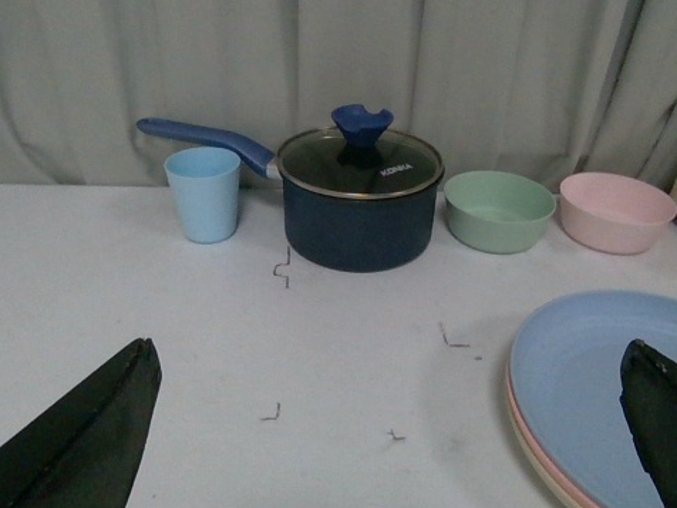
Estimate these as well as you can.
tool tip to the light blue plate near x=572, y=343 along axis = 27.0 centimeters
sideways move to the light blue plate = right 19.0 centimeters
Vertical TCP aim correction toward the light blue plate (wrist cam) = down
